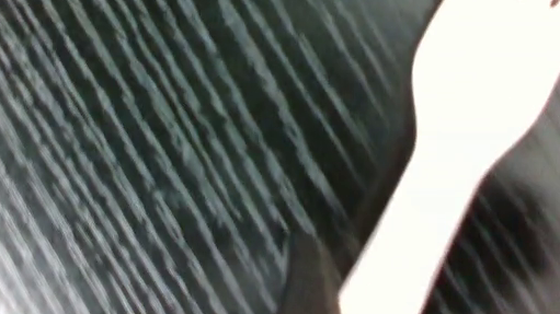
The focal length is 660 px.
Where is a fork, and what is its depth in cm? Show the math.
Position in the image: (486, 70)
Opposite edges: (412, 78), (519, 139)
Apparent size = sqrt((519 - 412)^2 + (139 - 78)^2) = 123 px
True size: about 2.5 cm
Depth = focal length * true size / apparent size = 660 * 2.5 / 123 = 13.4 cm
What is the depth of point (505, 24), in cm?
13.6
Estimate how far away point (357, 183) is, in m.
0.139
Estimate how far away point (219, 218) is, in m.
0.140
